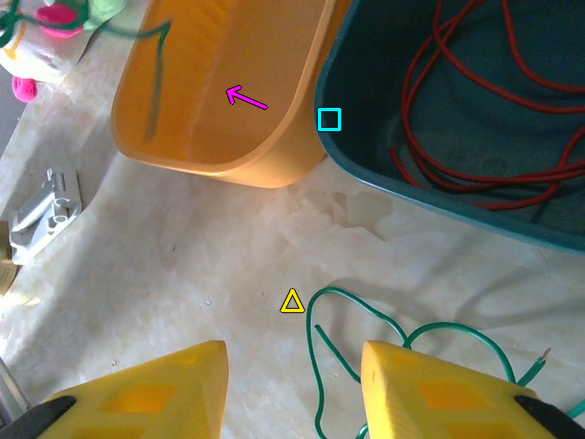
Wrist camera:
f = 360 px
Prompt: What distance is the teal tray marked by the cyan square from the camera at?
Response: ~17.1 centimeters

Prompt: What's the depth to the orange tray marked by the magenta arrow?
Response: ~29.5 centimeters

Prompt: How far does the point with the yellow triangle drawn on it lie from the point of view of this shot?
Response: ~22.8 centimeters

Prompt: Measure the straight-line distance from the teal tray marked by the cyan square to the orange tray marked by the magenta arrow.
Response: ~15.4 centimeters

